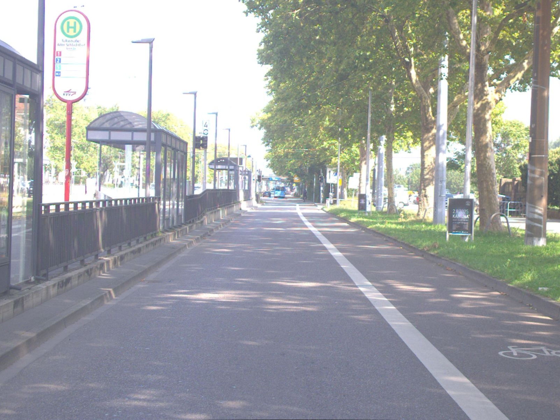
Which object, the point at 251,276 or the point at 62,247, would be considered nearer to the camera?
the point at 62,247

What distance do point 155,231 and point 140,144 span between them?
663cm

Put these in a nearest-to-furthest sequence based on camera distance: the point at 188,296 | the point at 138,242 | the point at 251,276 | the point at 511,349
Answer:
1. the point at 511,349
2. the point at 188,296
3. the point at 251,276
4. the point at 138,242

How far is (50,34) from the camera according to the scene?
1520 cm

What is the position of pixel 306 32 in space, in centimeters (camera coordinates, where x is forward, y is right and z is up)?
(3638, 81, 536)

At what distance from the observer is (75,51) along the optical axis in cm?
1806

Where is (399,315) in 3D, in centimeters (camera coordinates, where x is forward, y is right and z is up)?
(1432, 143, -125)

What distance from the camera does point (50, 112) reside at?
14.3 m

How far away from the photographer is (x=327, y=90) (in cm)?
6813

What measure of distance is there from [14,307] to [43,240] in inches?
87.2

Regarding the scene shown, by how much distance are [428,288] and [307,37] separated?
1977cm

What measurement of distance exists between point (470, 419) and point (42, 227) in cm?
733

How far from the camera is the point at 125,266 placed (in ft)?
65.8

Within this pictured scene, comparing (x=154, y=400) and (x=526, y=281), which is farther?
(x=526, y=281)

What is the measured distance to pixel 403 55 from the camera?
170ft

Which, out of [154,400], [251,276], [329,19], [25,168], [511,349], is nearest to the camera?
[154,400]

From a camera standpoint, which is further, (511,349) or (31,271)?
(31,271)

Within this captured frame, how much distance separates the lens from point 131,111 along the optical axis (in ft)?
96.1

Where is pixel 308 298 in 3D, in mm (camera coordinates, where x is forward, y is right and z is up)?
(16832, 400, -1227)

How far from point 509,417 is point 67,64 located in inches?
461

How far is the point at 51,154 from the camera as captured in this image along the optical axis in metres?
14.9

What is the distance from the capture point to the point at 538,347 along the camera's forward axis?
11.6 m

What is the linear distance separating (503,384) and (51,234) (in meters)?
6.96
